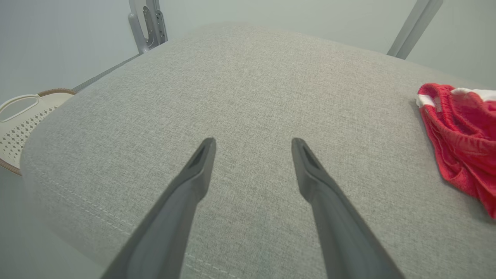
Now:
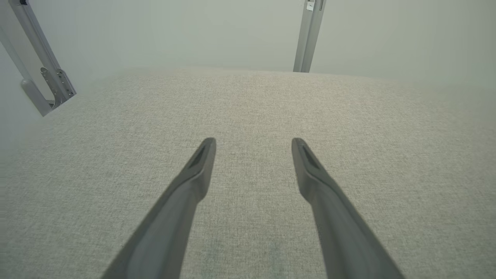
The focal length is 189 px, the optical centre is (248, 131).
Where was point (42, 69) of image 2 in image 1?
[144, 7]
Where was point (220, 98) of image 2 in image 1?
[327, 59]
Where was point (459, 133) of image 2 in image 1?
out of view
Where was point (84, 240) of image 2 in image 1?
hidden
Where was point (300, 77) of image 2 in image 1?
[412, 59]
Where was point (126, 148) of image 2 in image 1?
[243, 83]
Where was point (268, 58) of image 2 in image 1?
[363, 35]
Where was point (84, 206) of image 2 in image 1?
[213, 120]
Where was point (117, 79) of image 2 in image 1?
[223, 24]
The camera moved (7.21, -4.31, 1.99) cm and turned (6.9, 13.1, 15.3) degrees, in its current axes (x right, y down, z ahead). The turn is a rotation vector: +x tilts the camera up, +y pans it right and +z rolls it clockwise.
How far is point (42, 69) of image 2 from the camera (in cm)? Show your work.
Match in image 1: (144, 7)
Lens distortion: too large to triangulate
Depth by eye: about 68.6 cm
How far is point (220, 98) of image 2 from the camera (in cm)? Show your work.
Match in image 1: (327, 59)
Lens distortion: small
With the camera's turn undone = (327, 59) rotated by (-6.9, -13.1, -15.3) degrees = (262, 76)
Disparity in x = 262 - 220 = 42 px
Pixels from centre = 262 - 248 = 14 px
Depth = (focal length * move right - pixels from centre * move ahead) / disparity = (189 * 7.21 - 14 * 1.99) / 42 = (1362.69 - 27.86) / 42 = 1334.83 / 42 = 31.8 cm
